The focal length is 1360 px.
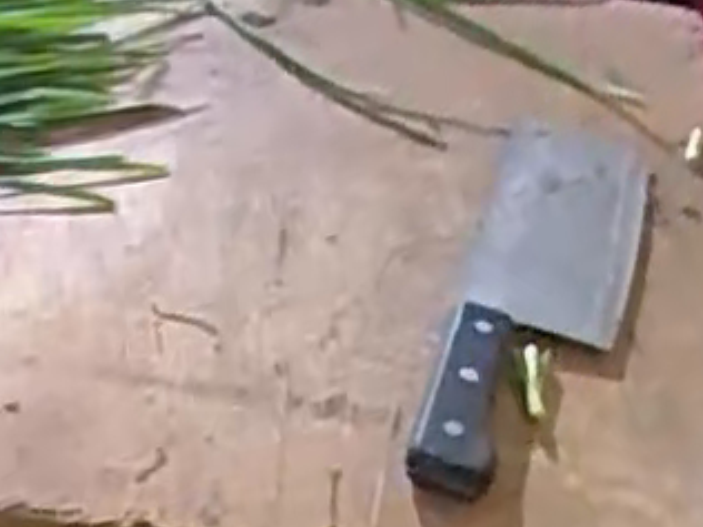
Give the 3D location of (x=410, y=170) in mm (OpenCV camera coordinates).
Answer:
(29, -46, 668)

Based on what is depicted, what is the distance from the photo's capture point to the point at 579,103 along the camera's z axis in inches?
28.55

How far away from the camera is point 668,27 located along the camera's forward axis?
856 millimetres

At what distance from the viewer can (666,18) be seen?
867 millimetres

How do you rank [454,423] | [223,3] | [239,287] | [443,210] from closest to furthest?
[454,423]
[239,287]
[443,210]
[223,3]

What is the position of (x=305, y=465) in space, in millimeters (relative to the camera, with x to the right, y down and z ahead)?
(-17, 74, 502)

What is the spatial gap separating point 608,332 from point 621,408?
0.043 metres

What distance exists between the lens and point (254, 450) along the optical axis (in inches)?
19.90

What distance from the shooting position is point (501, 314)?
56.4 cm

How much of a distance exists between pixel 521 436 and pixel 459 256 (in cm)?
11.0

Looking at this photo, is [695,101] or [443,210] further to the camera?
[695,101]

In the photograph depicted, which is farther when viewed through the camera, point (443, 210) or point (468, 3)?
point (468, 3)

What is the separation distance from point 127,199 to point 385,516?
22.0 centimetres

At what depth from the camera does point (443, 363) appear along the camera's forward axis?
1.752ft

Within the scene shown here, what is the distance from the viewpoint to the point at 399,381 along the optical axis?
0.536m

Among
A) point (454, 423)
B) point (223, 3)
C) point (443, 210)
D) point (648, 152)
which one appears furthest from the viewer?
point (223, 3)

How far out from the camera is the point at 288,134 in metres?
0.691

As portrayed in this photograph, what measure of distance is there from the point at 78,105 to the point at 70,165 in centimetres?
5.1

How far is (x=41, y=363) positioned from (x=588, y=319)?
8.90 inches

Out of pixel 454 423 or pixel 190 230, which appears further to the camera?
pixel 190 230

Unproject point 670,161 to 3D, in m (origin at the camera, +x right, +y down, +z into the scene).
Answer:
(0.165, -0.053, 0.703)

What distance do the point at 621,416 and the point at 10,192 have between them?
0.290m

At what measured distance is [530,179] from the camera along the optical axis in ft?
2.164
